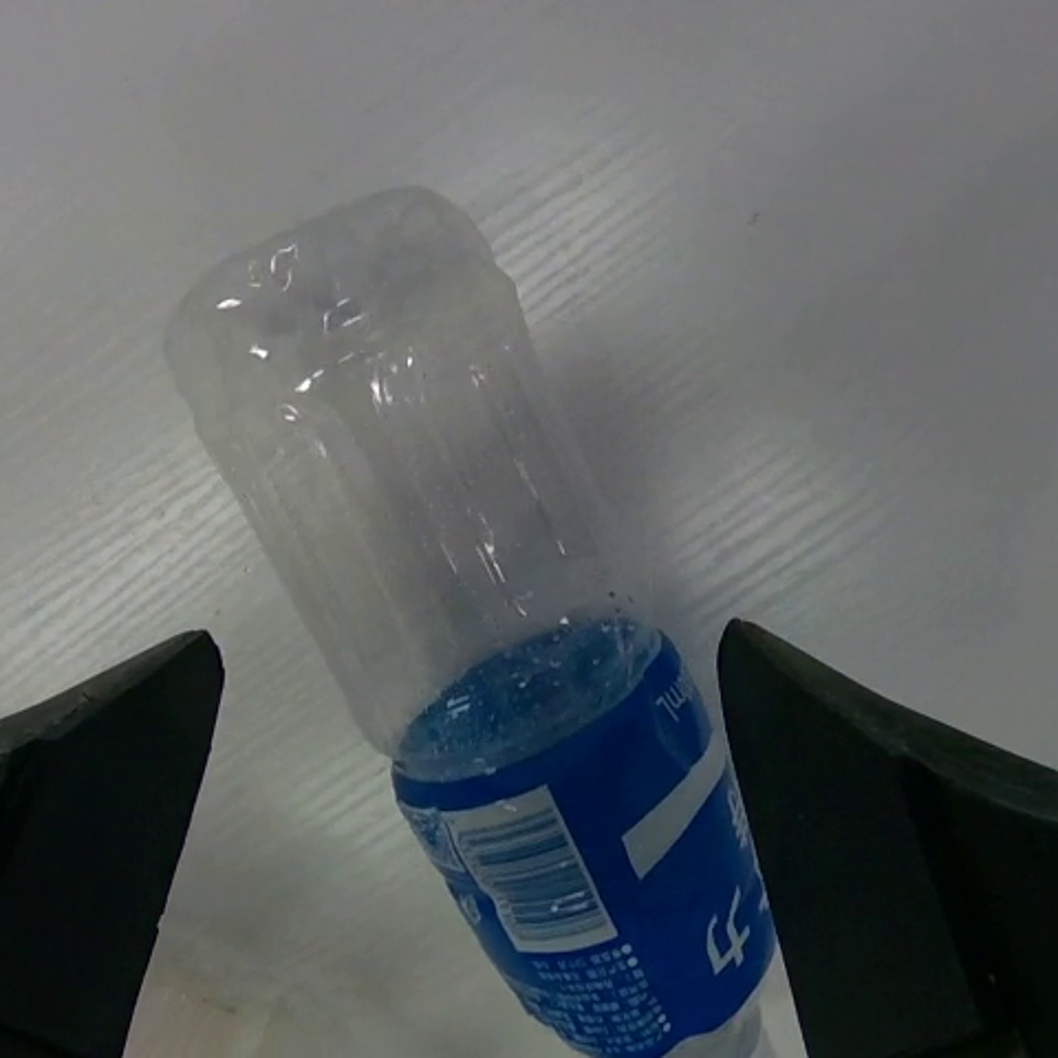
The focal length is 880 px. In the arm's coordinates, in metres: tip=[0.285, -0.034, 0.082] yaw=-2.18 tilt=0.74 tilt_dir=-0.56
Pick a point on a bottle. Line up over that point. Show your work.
Bottle: at (353, 362)
Where the gripper would land: (485, 592)
Gap right in the picture ~ -0.028 m
Gap up in the picture ~ 0.051 m
Picture right, in the arm's axes = (cos(yaw), sin(yaw)) = (cos(-2.18), sin(-2.18)) = (-0.572, -0.820)
Picture up, in the arm's axes = (-sin(yaw), cos(yaw)) = (0.820, -0.572)
Move = gap right * picture right + gap up * picture up = -0.028 * (-0.572, -0.820) + 0.051 * (0.820, -0.572) = (0.058, -0.006) m
Goal = tip + move = (0.285, -0.034) + (0.058, -0.006) = (0.343, -0.040) m
Distance to move = sqrt(0.058**2 + (-0.006)**2) = 0.058 m
Lined up before moving (within 0.02 m)? 0.058 >= 0.02, so no
